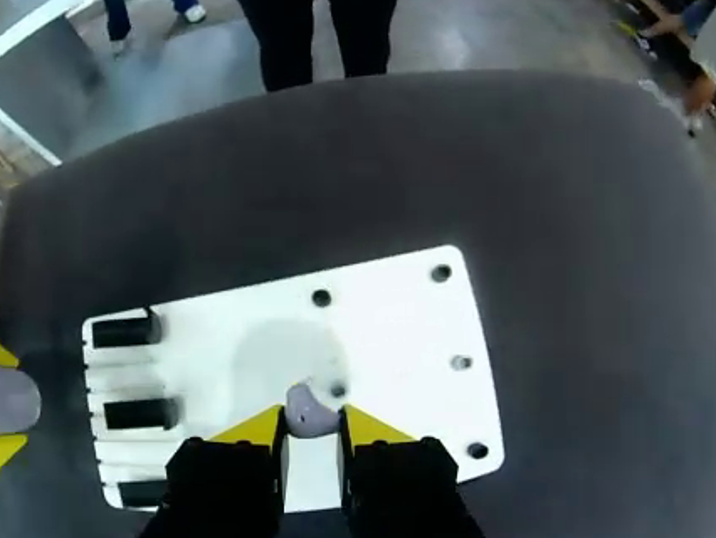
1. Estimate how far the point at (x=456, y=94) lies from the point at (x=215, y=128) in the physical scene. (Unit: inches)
approx. 8.4 in
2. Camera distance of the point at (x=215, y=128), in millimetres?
approx. 278 mm
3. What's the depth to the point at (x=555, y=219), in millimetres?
approx. 245 mm
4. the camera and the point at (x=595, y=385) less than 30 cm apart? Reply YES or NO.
YES
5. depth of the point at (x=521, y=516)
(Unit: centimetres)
approx. 18.4 cm
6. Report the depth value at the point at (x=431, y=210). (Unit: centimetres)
approx. 24.9 cm
